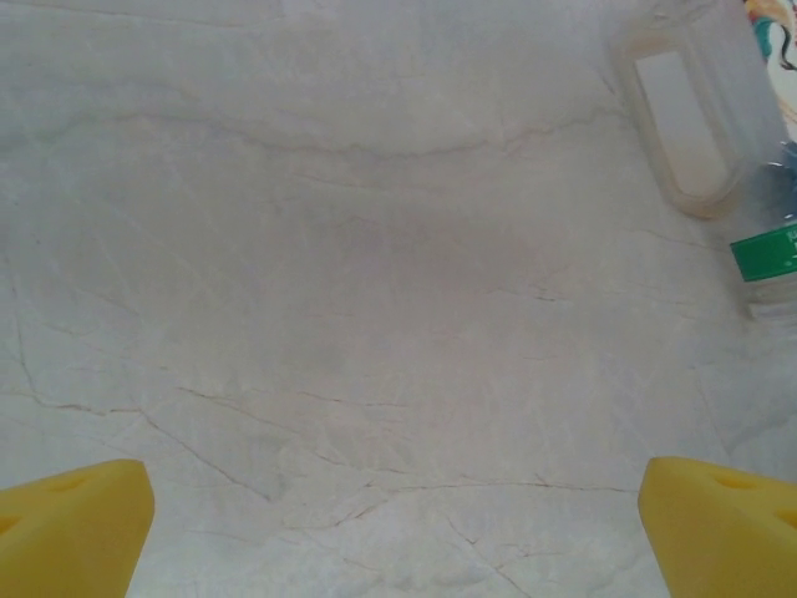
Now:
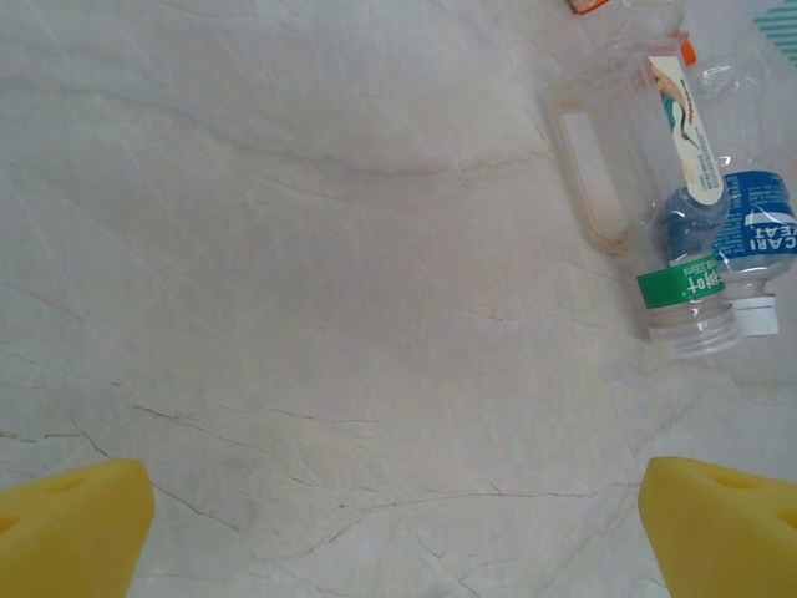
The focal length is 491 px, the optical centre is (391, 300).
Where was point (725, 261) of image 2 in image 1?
out of view
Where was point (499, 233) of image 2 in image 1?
[552, 205]
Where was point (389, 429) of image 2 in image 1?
[419, 413]
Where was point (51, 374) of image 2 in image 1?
[114, 360]
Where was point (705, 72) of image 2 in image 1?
out of view
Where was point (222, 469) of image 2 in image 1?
[254, 444]
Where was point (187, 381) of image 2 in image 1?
[223, 366]
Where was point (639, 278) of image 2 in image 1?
[733, 245]
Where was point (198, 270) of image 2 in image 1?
[232, 266]
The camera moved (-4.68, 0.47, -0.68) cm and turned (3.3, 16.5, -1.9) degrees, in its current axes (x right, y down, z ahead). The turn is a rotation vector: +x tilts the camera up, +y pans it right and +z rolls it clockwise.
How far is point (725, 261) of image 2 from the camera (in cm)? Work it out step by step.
Same point in image 1: out of view, so can't triangulate
Estimated depth ≈ 26.8 cm
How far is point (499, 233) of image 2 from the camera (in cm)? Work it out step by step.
Same point in image 1: (552, 205)
Lens distortion: small
Without the rotation = (552, 205) rotated by (-3.3, -16.5, 1.9) degrees = (407, 241)
Shift in x = 407 − 499 = -92 px
Pixels from centre = 407 − 391 = 16 px
Depth = (focal length × move right − pixels from centre × move ahead) / shift = (491 × (-4.68) − 16 × (-0.68)) / (-92) = (-2297.88 − (-10.88)) / (-92) = -2287 / (-92) = 24.9 cm
